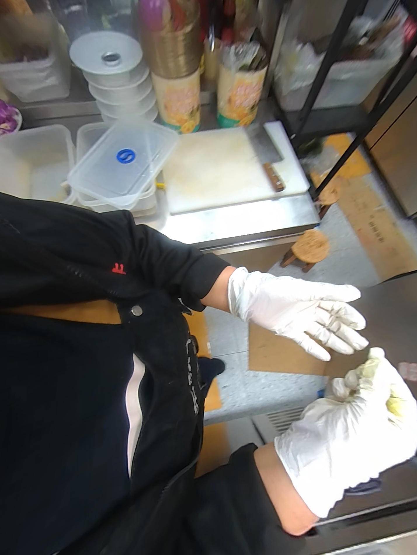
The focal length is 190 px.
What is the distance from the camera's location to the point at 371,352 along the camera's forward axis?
0.201m

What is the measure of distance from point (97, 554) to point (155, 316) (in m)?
0.166

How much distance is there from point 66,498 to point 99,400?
55 millimetres

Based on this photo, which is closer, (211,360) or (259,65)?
(259,65)

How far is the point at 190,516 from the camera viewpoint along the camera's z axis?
0.678ft

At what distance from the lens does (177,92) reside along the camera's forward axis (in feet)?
1.965

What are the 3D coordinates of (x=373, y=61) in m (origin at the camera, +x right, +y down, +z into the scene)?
(0.545, -0.714, 0.616)

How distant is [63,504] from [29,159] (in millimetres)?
908

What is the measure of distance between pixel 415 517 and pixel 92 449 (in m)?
0.767

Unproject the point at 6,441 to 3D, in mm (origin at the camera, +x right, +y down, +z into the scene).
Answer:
(-129, 105, 119)

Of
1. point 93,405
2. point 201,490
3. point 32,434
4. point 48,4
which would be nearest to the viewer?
point 32,434

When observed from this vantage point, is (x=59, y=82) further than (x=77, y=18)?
No

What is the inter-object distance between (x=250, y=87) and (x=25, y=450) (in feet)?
2.951

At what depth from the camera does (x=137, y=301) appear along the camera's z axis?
217 mm

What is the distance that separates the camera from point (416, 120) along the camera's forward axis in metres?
1.363

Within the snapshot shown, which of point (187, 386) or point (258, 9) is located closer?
point (187, 386)

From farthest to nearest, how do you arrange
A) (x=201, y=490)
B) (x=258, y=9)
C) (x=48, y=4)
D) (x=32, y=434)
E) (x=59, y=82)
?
(x=48, y=4), (x=258, y=9), (x=59, y=82), (x=201, y=490), (x=32, y=434)

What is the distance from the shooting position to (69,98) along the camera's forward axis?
2.283 feet

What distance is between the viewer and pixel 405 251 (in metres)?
1.512

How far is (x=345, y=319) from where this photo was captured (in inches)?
9.14

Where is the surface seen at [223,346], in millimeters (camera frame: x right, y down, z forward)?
(105, 475, 1277)

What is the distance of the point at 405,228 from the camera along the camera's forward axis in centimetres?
155.4

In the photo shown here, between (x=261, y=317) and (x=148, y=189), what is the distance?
46.6 centimetres
